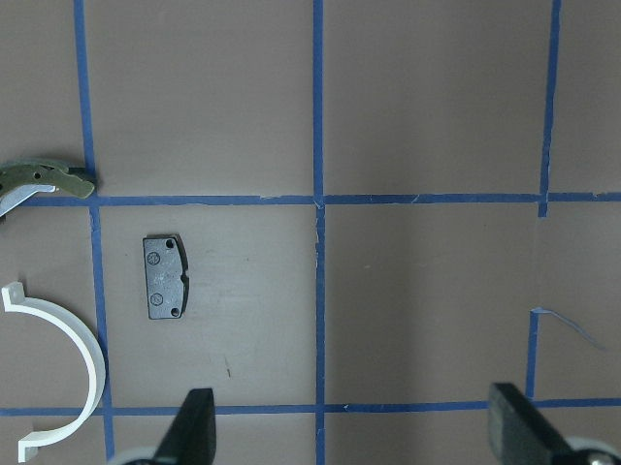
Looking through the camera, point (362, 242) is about 49 centimetres away.
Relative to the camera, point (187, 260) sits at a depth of 49 centimetres.
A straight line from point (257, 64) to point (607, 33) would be 36 centimetres long.
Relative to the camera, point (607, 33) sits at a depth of 46 centimetres.
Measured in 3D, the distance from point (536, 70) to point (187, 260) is 42 centimetres.
